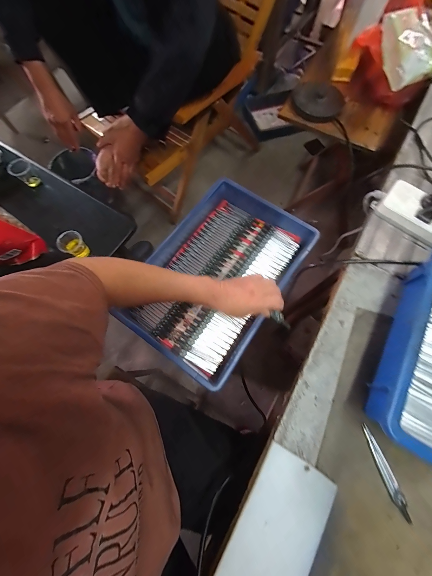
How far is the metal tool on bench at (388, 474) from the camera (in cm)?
30.0
